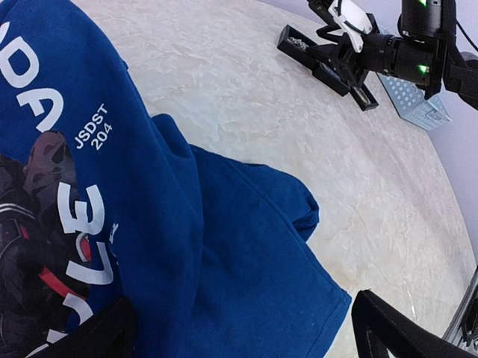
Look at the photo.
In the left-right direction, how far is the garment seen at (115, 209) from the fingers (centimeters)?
6.9 centimeters to the left, approximately.
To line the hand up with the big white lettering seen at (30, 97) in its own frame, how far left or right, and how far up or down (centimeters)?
Move the gripper 11.9 centimeters to the left and 8.1 centimeters up.
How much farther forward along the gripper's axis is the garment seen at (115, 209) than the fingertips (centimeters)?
Around 5.1 centimeters to go.
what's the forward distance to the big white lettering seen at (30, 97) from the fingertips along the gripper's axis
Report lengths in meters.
Estimated 0.059 meters.
